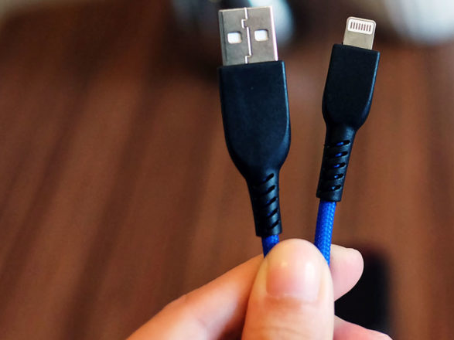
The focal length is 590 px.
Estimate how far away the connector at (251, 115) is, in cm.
13.3
